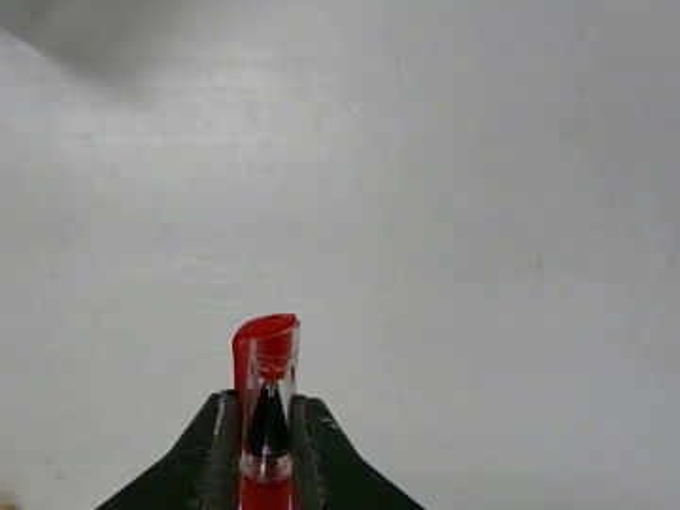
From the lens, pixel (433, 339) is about 0.298 meters away.
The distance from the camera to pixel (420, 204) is 0.301 meters.
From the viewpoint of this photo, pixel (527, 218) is 0.298 meters away.
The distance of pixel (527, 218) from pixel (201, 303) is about 0.134 meters.
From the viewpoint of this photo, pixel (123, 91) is 0.313 meters away.
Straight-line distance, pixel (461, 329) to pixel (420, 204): 0.052 meters.
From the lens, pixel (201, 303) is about 0.305 meters away.
